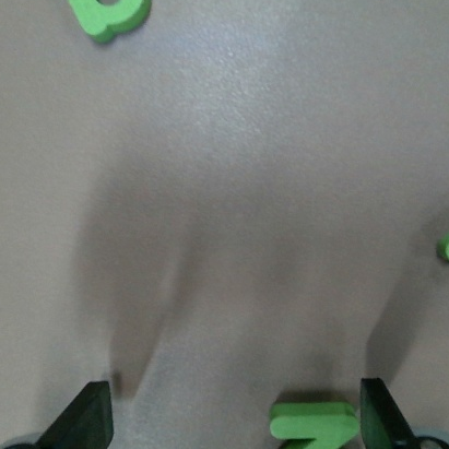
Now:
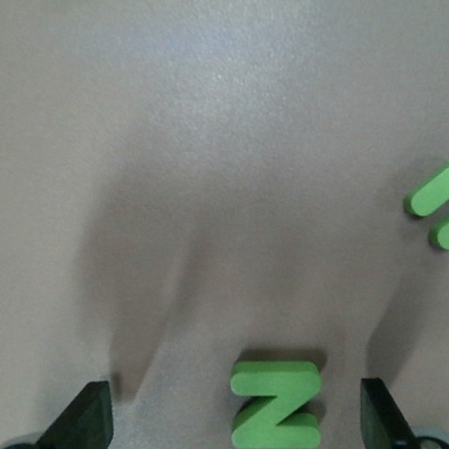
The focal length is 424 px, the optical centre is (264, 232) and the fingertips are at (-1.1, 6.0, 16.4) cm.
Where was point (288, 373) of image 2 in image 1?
[326, 416]
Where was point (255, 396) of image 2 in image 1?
[295, 438]
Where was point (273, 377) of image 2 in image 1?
[311, 420]
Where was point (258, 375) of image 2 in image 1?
[297, 418]
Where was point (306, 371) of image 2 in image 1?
[343, 414]
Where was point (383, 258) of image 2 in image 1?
[418, 301]
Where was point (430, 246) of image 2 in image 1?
out of view
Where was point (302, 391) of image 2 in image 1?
[339, 433]
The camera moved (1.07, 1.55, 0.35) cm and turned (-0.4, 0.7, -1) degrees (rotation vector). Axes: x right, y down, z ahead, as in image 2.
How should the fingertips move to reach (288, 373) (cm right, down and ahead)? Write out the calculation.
Match in image 1: (326, 416)
Lens distortion: small
Corrected for the turn = (326, 416) rotated by (0.4, -0.7, 1) degrees = (317, 413)
Disparity in y = 413 − 373 = 40 px
Pixels from centre = 413 − 232 = 181 px
Depth = (focal length × move down − pixels from centre × move ahead) ÷ disparity = (424 × 1.55 − 181 × 0.35) ÷ 40 = (657.2 − 63.35) ÷ 40 = 593.85 ÷ 40 = 14.8 cm
Right of the camera = (x − centre x) × depth ÷ focal length = (288 − 264) × 14.8 ÷ 424 = 0.8 cm
Down from the camera = (y − centre y) × depth ÷ focal length = (373 − 232) × 14.8 ÷ 424 = 4.9 cm
From the fingertips = (right, down, depth) − fingertips = (0.8, 4.9, 14.8) − (-1.1, 6.0, 16.4) = (1.9, -1.1, -1.6) cm
Is that point where the fingertips would close? maybe
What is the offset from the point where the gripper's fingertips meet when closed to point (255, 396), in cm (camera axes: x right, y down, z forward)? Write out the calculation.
Match in image 1: (295, 438)
Lens distortion: small
Corrected for the turn = (295, 438) rotated by (0.4, -0.7, 1) degrees = (286, 435)
Disparity in y = 435 − 396 = 39 px
Pixels from centre = 435 − 232 = 203 px
Depth = (focal length × move down − pixels from centre × move ahead) ÷ disparity = (424 × 1.55 − 203 × 0.35) ÷ 39 = (657.2 − 71.05) ÷ 39 = 586.15 ÷ 39 = 15.0 cm
Right of the camera = (x − centre x) × depth ÷ focal length = (255 − 264) × 15.0 ÷ 424 = -0.3 cm
Down from the camera = (y − centre y) × depth ÷ focal length = (396 − 232) × 15.0 ÷ 424 = 5.8 cm
From the fingertips = (right, down, depth) − fingertips = (-0.3, 5.8, 15.0) − (-1.1, 6.0, 16.4) = (0.8, -0.2, -1.4) cm
Is that point where the fingertips would close? yes
